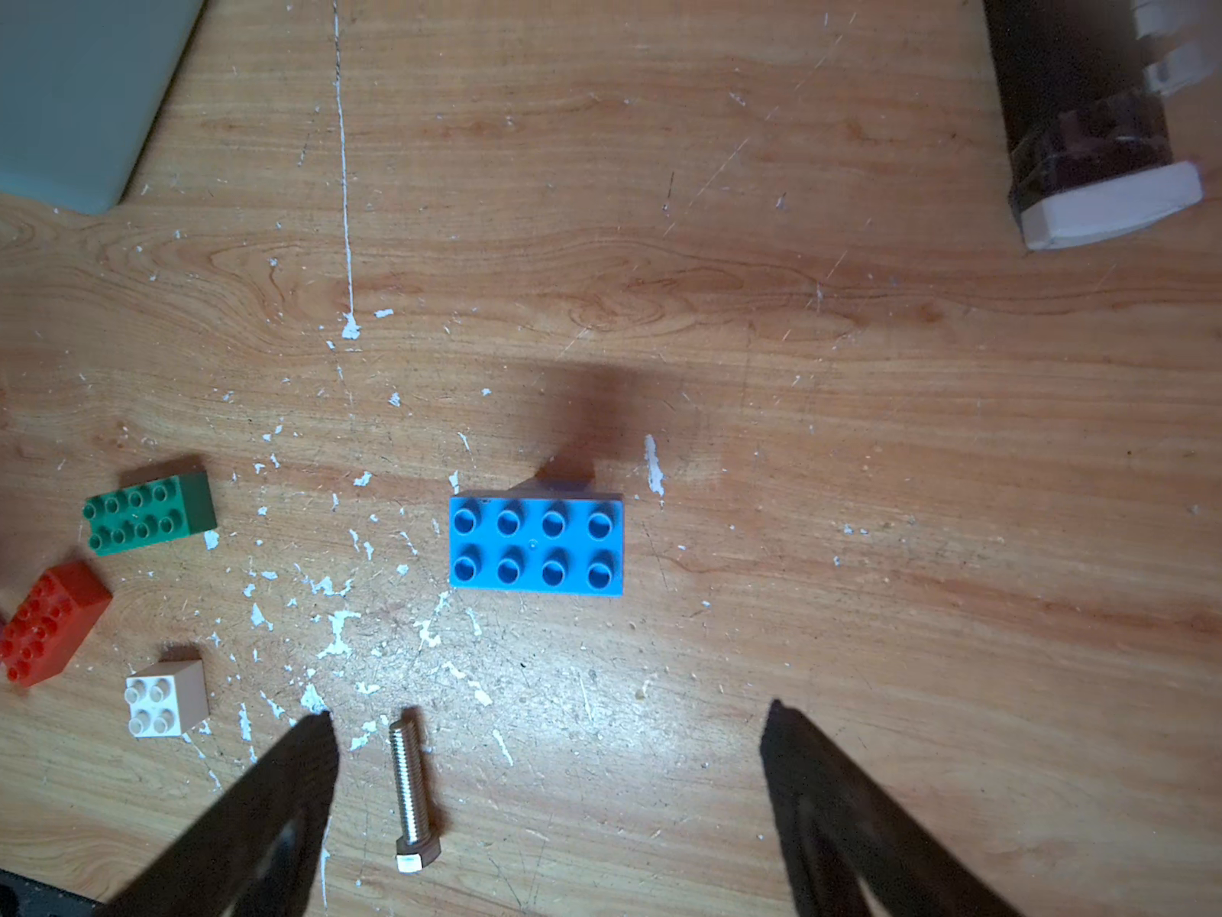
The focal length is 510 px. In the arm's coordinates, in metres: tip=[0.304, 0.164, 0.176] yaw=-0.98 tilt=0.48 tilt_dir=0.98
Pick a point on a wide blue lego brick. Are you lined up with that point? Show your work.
Wide blue lego brick: pixel (547, 542)
Going straight down, the gripper lands at: (600, 598)
Error right in the picture ≈ -0.020 m
Error up in the picture ≈ 0.017 m
Picture right, in the arm's axes = (cos(yaw), sin(yaw)) = (cos(-0.98), sin(-0.98)) = (0.557, -0.830)
Picture up, in the arm's axes = (-sin(yaw), cos(yaw)) = (0.830, 0.557)
Move = error right × picture right + error up × picture up = -0.020 × (0.557, -0.830) + 0.017 × (0.830, 0.557) = (0.003, 0.026) m
Goal = tip + move = (0.304, 0.164) + (0.003, 0.026) = (0.307, 0.190) m
Distance to move = √(0.003² + 0.026²) = 0.026 m
Lined up (within 0.02 m)? 0.026 ≥ 0.02, so no
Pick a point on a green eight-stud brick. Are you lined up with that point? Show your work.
Green eight-stud brick: pixel (160, 510)
Going straight down, the gripper lands at: (600, 598)
Error right in the picture ≈ -0.247 m
Error up in the picture ≈ 0.013 m
Picture right, in the arm's axes = (cos(yaw), sin(yaw)) = (cos(-0.98), sin(-0.98)) = (0.557, -0.830)
Picture up, in the arm's axes = (-sin(yaw), cos(yaw)) = (0.830, 0.557)
Move = error right × picture right + error up × picture up = -0.247 × (0.557, -0.830) + 0.013 × (0.830, 0.557) = (-0.127, 0.212) m
Goal = tip + move = (0.304, 0.164) + (-0.127, 0.212) = (0.177, 0.376) m
Distance to move = √((-0.127)² + 0.212²) = 0.247 m
Lined up (within 0.02 m)? 0.247 ≥ 0.02, so no
